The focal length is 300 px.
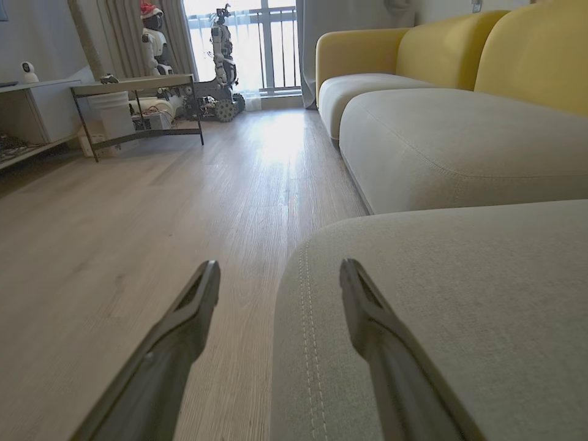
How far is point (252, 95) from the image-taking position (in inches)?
137.52

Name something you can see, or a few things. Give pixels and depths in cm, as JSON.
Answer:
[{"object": "wooden floor", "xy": [69, 244], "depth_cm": 102.9}, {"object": "grey seat", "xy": [499, 306], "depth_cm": 22.2}]

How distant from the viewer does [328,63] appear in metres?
2.537

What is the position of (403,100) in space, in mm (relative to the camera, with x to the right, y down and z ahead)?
(380, -417, 1072)

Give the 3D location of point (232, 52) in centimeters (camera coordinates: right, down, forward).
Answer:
(-61.6, -168.2, 299.4)

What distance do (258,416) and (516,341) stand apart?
0.447 metres

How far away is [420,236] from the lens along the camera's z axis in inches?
12.51

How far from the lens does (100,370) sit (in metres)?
0.588

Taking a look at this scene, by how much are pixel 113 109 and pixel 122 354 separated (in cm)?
190.8

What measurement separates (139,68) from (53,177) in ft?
5.953

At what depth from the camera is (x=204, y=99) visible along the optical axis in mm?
3085

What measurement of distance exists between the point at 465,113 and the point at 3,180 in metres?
2.461

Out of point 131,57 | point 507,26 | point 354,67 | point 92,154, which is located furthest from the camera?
point 131,57

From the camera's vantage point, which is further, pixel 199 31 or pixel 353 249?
pixel 199 31

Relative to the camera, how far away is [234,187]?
1424mm

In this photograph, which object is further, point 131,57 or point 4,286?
point 131,57

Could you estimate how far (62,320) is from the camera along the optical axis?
2.334ft

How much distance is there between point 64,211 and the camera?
128.5cm
